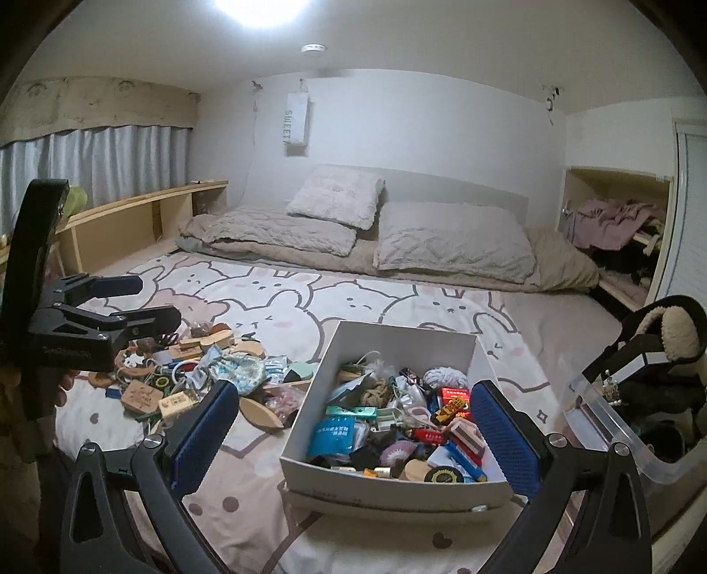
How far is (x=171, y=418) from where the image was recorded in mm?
331

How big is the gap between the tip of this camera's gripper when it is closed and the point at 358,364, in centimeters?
39.6

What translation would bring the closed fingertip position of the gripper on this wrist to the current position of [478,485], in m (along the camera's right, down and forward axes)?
(0.118, 0.140, 0.072)

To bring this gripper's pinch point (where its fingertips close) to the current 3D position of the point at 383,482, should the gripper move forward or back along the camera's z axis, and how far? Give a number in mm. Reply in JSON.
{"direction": "forward", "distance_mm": 84}

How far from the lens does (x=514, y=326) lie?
691mm

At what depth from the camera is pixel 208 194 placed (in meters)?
1.415

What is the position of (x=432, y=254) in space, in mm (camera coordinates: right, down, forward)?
(292, -189, 999)

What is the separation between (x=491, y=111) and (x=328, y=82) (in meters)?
0.863

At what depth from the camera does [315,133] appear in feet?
4.016

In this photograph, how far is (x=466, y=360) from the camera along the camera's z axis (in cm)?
48.6

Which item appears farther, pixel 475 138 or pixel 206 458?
pixel 475 138

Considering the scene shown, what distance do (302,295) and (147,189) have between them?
3.863ft

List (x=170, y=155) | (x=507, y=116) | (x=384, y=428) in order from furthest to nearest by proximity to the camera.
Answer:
(x=170, y=155) > (x=507, y=116) > (x=384, y=428)

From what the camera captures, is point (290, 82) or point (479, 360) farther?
point (290, 82)

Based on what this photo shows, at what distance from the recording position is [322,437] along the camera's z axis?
340mm

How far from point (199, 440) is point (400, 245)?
3.329ft

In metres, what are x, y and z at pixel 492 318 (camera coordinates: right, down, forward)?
(0.410, 0.042, 0.751)

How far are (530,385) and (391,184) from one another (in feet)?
3.766

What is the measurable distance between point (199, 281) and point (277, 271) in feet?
0.978

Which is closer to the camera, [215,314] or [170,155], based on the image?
[215,314]

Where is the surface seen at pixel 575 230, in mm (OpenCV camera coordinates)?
(1131, -382, 1035)

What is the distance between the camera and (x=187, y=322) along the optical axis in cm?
65.0

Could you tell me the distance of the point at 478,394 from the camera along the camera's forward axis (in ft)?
0.342

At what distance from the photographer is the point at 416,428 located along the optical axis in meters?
0.361

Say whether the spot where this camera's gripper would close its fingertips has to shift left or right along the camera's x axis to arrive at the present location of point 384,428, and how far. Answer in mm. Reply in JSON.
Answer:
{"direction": "right", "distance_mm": 42}

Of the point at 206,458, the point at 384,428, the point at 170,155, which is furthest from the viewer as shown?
the point at 170,155

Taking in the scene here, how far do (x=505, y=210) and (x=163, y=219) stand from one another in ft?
5.853
